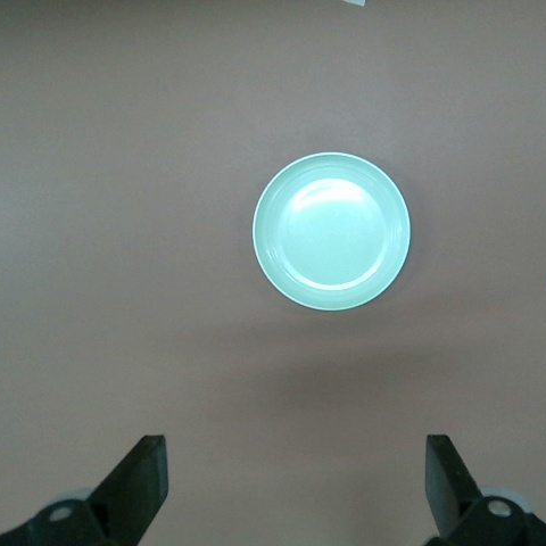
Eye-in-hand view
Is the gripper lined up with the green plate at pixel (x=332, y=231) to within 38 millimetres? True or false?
false
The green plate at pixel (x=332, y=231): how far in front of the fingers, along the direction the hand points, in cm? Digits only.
41.3
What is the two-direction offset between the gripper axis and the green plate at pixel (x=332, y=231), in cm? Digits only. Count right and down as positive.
[1.9, -8.6]
